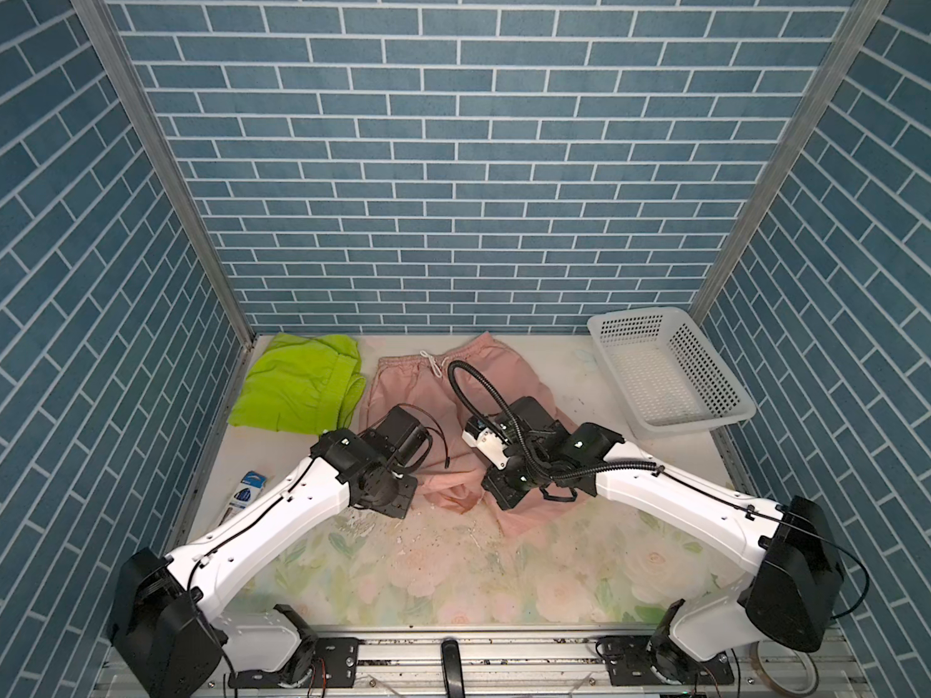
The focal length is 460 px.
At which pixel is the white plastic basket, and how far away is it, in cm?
(674, 379), 115.8 cm
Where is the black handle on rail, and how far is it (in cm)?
(451, 658), 71.8 cm
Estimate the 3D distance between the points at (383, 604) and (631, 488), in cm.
51.7
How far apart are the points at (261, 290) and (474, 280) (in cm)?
54.5
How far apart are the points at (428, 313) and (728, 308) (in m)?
0.74
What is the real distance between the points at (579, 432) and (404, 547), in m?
0.46
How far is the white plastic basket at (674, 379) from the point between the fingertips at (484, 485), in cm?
64.0
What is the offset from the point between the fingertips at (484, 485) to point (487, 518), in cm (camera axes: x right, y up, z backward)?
1.4, -8.9, -9.9
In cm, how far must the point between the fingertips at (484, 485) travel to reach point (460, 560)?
17.0
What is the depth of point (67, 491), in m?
0.68
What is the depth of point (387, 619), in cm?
80.3
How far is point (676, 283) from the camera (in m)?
1.16
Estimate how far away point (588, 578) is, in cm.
84.4
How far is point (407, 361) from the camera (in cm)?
117.1
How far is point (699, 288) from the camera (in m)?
1.17
